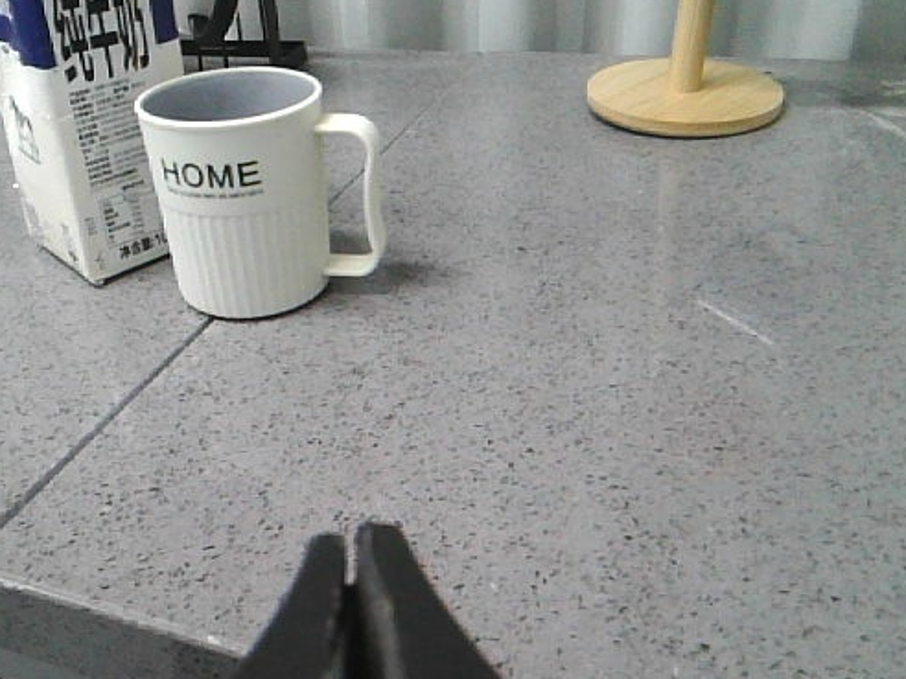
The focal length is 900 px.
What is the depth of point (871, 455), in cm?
31.9
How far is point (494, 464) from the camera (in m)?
0.329
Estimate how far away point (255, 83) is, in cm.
42.6
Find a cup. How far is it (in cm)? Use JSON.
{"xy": [234, 135], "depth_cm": 36.9}
